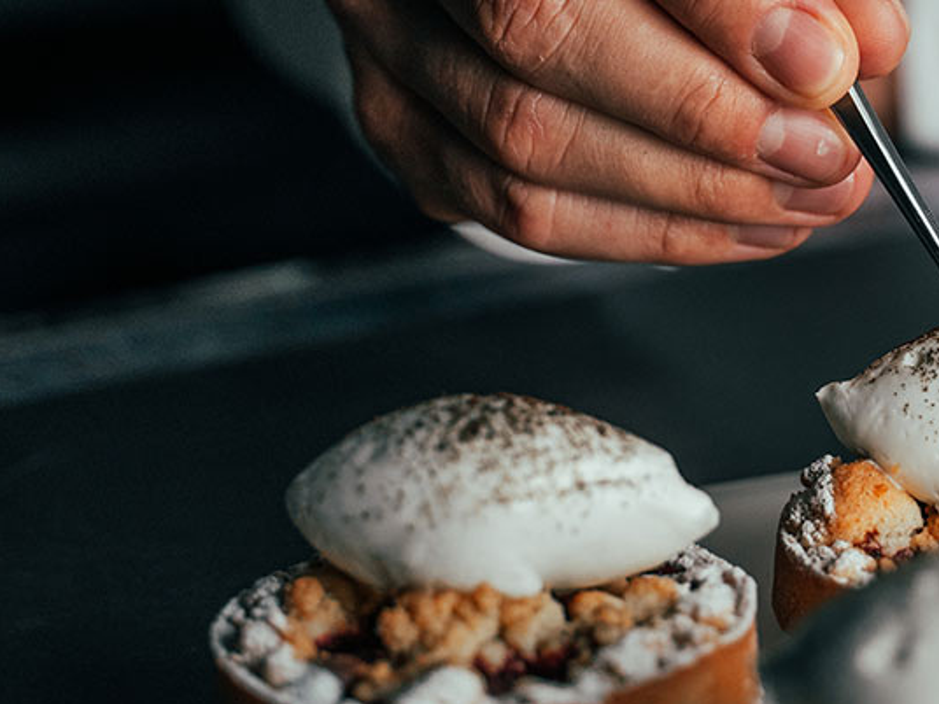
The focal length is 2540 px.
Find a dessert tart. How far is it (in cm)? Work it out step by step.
Position in the image: (484, 622)
Edge pixels: (221, 675), (747, 575)
Size in pixels = sqrt((747 - 221)**2 + (675 - 575)**2) = 535 px
Physical size ~ 7.7 cm
Distance from the camera = focal length * physical size / size in pixels = 2540 * 7.7 / 535 = 36.6 cm
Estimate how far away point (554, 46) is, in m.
0.463
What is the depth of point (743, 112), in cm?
46.5
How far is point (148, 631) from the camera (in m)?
0.434
